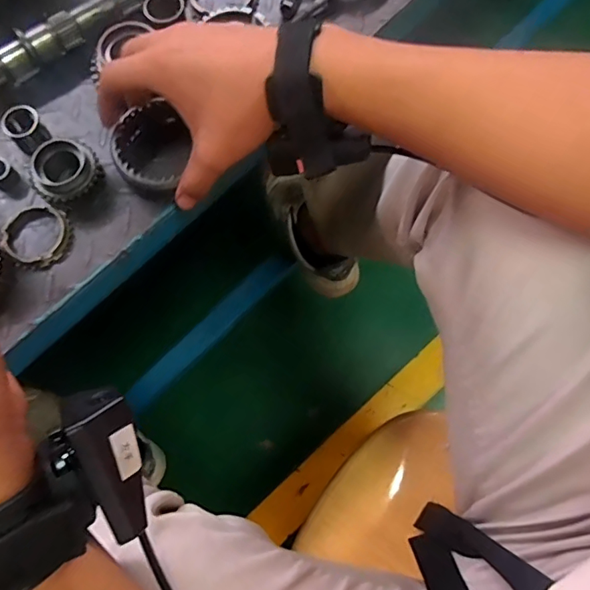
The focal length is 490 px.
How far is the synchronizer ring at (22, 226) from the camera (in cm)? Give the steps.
Endpoints: (1, 236), (72, 236)
Real size ~ 5.6 cm
Size in pixels = 72 - 1 = 71 px
Distance = focal length * real size / size in pixels = 490 * 5.6 / 71 = 38.6 cm
